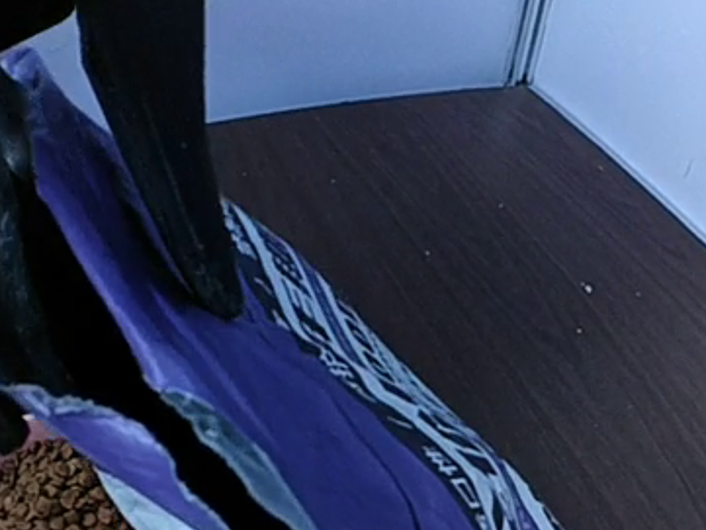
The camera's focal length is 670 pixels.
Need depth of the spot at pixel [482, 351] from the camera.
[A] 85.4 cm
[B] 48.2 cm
[B] 48.2 cm
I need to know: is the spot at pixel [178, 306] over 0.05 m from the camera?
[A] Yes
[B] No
[A] Yes
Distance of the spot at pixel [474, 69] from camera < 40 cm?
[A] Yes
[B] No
[B] No
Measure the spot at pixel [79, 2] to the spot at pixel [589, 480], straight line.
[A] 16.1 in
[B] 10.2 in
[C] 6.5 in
[A] 16.1 in
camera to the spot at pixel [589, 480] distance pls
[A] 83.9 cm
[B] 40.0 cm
[B] 40.0 cm
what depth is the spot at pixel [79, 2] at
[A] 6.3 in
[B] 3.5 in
[B] 3.5 in
